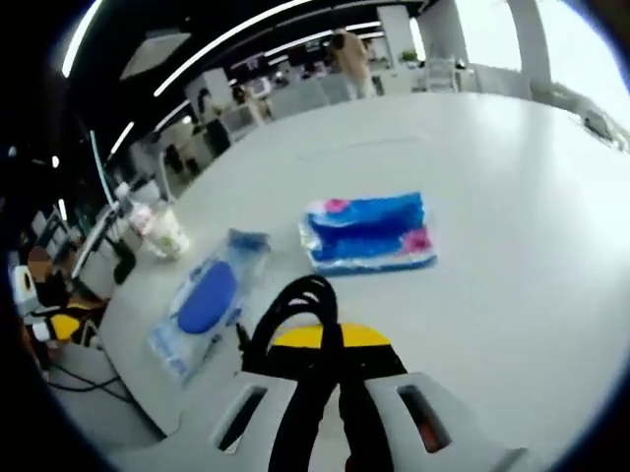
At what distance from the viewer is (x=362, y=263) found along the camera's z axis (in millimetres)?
198

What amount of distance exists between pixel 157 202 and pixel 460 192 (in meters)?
1.948

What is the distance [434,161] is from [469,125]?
0.239 metres

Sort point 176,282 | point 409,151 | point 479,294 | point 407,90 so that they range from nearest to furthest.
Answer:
point 479,294
point 176,282
point 409,151
point 407,90

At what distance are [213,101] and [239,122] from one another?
4.020ft

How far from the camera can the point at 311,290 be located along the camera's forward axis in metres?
0.146

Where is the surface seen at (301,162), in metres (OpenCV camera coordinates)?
(-0.047, -0.144, 0.425)

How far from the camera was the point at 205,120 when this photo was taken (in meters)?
2.756

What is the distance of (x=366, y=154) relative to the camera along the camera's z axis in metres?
0.368

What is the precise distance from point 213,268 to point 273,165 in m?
0.302

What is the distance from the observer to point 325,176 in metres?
0.350

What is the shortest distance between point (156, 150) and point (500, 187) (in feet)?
16.520

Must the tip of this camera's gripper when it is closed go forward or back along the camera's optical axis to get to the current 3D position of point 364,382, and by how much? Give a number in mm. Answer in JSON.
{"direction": "back", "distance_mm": 70}

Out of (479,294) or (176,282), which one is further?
(176,282)

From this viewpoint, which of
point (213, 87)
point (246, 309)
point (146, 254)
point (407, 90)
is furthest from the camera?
point (213, 87)

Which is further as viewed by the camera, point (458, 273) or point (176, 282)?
point (176, 282)

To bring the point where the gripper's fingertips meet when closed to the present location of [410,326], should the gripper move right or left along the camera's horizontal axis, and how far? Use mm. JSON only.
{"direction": "right", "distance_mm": 57}

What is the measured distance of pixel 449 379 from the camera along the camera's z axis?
101 millimetres

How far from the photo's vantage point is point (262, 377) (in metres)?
0.055

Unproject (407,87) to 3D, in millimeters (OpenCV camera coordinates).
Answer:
(1201, -2090, 2331)

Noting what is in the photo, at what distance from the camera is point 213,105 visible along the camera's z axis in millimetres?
2614

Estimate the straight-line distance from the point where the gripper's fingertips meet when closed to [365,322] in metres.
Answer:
0.043

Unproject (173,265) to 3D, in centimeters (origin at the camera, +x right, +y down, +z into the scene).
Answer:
(-27.0, 6.3, 30.2)

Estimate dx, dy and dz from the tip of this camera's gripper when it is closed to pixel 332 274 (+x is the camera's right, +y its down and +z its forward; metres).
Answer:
(-0.003, -0.012, 0.076)

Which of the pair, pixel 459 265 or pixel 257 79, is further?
pixel 257 79

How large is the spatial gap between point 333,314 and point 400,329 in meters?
0.062

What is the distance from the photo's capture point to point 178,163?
342.2cm
